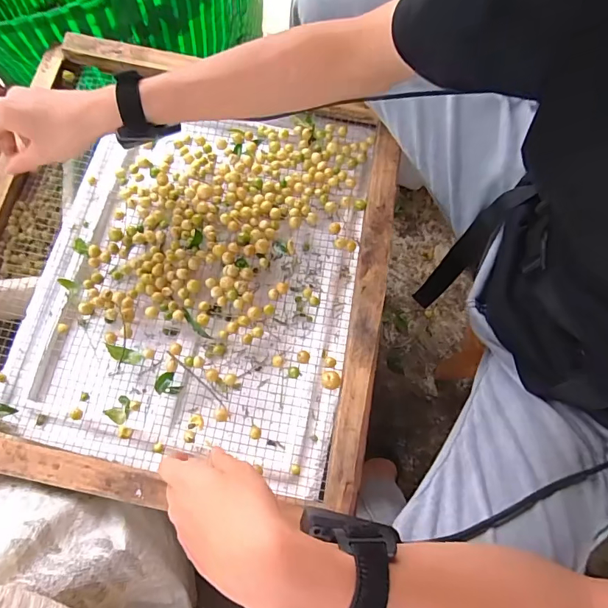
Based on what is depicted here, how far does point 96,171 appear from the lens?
1.767 ft

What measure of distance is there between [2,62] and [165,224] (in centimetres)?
46.2

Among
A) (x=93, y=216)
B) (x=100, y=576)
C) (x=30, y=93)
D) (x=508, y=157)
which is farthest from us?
(x=93, y=216)

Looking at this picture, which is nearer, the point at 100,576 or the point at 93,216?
the point at 100,576

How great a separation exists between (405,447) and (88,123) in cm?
75.7

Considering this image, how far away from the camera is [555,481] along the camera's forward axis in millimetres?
378

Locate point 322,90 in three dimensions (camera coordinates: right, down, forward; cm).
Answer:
(1.5, -19.7, 40.0)

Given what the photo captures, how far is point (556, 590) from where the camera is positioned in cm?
28.3

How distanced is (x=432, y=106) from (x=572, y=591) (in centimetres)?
43.2

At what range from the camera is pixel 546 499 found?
368mm

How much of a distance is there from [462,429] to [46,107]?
0.512 metres

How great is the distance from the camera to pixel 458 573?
0.267m

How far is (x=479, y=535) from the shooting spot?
1.131 feet

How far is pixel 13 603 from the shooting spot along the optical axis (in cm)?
26.5

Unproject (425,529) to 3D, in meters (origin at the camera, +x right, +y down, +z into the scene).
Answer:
(0.096, 0.182, 0.350)

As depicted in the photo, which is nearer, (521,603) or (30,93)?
(521,603)

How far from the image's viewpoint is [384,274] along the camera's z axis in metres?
0.488

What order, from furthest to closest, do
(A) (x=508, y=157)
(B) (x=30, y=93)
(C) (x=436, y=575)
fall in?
(A) (x=508, y=157) → (B) (x=30, y=93) → (C) (x=436, y=575)

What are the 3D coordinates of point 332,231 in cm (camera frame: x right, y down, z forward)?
(3.2, -8.8, 52.8)

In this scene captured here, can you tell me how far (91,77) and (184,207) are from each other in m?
0.248

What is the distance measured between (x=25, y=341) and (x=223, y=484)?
341 mm

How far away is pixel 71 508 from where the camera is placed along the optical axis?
0.388 metres

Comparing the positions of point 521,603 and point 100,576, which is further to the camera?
point 100,576
